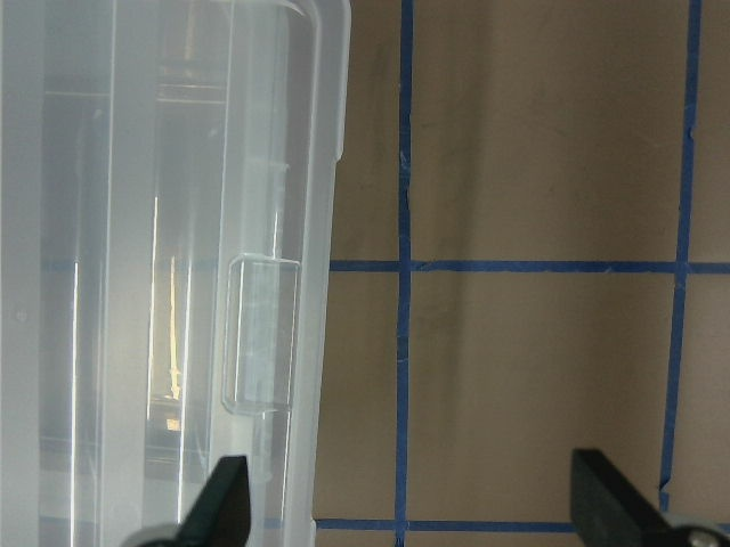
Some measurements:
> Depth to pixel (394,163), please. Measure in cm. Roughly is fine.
Its depth is about 45 cm.
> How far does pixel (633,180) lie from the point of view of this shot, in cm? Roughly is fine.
45 cm.
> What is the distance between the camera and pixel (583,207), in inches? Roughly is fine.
Somewhere near 18 in.
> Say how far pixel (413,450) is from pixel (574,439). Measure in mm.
They're about 143 mm apart.
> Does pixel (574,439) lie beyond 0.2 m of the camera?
Yes.
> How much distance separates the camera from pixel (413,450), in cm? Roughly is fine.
Maybe 47 cm.
